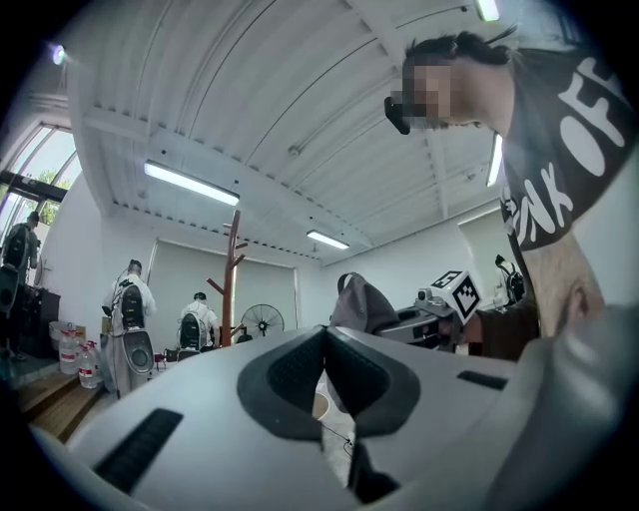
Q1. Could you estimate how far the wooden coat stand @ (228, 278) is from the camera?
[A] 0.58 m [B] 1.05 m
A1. [A]

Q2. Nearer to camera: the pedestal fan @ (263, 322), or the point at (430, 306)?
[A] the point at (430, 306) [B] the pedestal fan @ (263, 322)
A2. [A]

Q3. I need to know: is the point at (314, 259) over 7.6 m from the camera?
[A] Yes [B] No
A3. [B]

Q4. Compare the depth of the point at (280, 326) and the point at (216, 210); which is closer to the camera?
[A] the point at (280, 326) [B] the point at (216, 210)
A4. [B]

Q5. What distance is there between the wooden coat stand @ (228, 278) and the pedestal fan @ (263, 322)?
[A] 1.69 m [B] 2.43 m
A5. [B]

